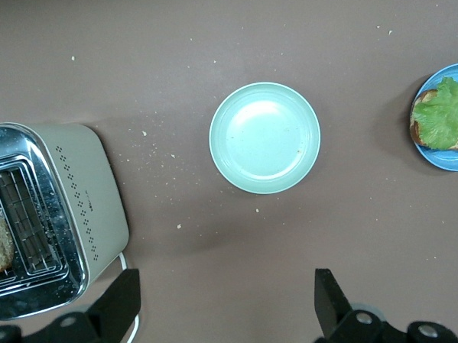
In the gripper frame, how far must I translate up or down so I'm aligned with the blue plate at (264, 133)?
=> The gripper should go 8.3 cm up.
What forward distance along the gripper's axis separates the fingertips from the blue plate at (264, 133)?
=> The blue plate at (264, 133) is 38.8 cm ahead.
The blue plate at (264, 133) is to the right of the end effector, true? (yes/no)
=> Yes.
